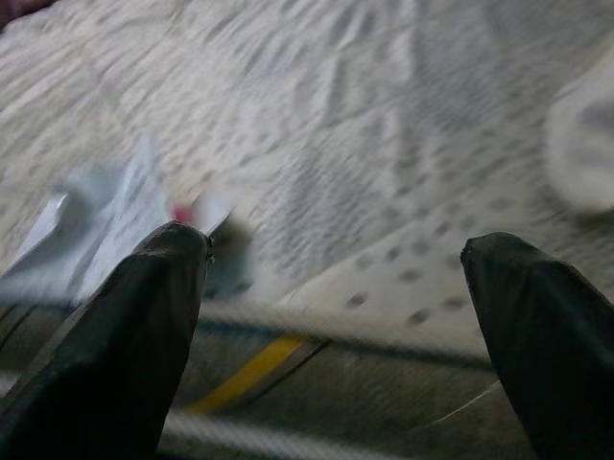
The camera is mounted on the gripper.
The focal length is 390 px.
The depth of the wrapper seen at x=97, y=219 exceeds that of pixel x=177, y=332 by 11.3 cm.
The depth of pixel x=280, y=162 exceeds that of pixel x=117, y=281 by 17.7 cm.
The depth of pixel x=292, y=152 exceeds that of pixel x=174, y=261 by 17.6 cm.
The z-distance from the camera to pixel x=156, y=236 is 9.0 cm.
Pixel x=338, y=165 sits 23.6 cm from the camera.
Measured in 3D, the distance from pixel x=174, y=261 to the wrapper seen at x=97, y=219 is 14.0 cm.
